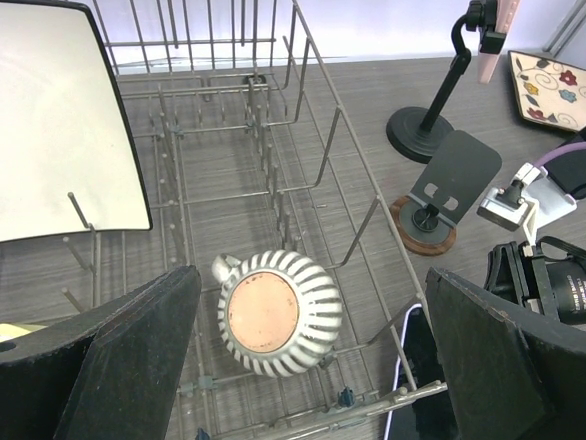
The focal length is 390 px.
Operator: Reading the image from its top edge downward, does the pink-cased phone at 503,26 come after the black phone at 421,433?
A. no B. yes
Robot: A.
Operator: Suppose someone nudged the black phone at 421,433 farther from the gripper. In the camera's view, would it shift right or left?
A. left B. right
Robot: B.
